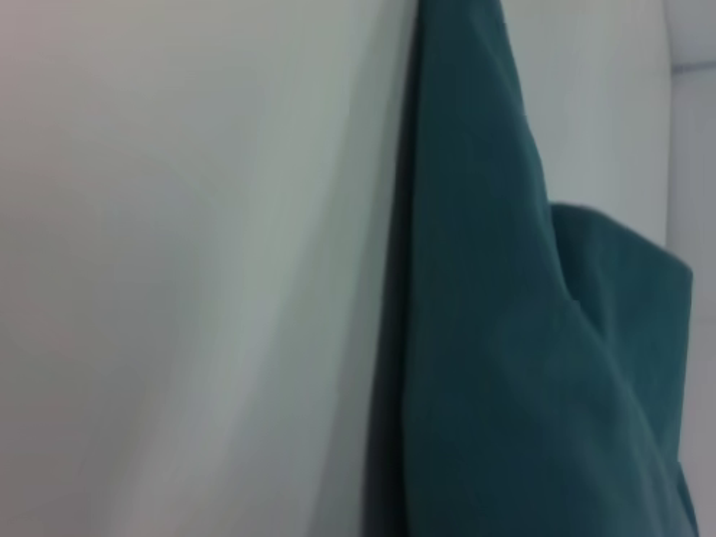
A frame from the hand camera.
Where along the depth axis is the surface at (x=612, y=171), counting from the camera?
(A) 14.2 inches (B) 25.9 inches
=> B
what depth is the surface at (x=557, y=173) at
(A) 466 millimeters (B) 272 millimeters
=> A
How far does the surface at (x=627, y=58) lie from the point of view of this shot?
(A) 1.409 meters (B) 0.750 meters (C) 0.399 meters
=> B
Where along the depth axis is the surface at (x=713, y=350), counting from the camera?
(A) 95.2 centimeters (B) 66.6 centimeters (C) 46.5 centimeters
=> A
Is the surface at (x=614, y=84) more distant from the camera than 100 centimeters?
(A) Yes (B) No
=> B
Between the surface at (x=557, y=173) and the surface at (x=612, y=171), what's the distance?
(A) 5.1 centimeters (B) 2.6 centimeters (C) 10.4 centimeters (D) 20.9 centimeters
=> D
